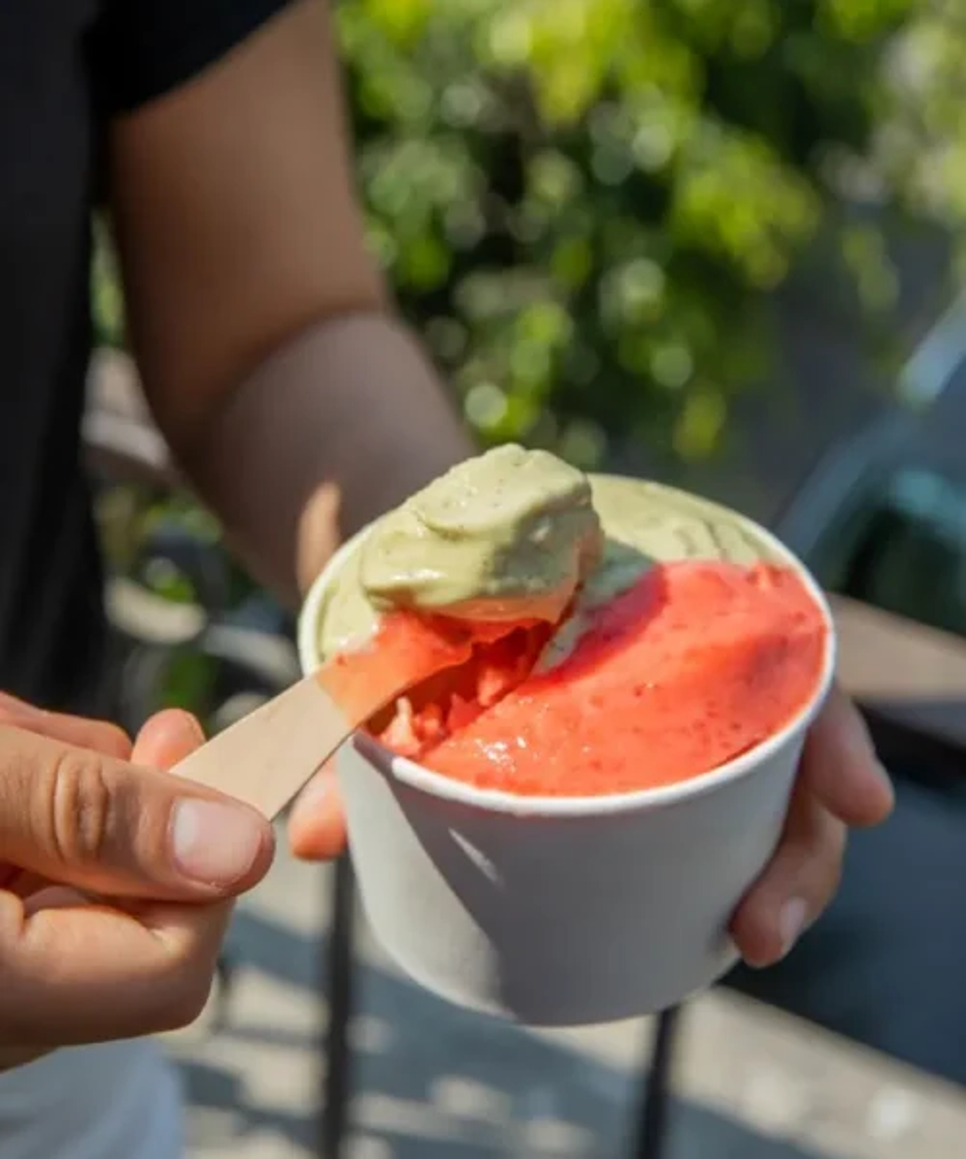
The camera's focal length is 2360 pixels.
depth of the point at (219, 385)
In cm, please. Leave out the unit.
59.9
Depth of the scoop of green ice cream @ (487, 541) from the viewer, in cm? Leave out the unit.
42.2
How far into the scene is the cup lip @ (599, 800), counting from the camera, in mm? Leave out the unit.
409
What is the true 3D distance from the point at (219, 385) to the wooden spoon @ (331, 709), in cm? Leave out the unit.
20.4
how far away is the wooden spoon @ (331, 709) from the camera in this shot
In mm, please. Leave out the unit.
412
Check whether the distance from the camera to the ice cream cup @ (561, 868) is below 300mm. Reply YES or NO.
NO
